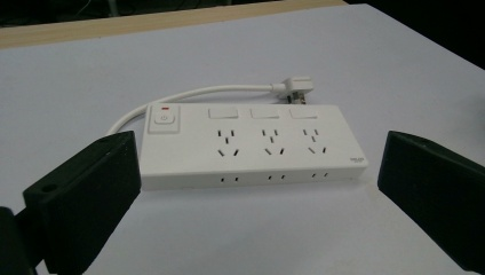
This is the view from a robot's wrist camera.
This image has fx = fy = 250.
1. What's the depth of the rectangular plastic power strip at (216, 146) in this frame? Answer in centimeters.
22.9 cm
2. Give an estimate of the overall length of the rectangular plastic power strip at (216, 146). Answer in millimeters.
206 mm
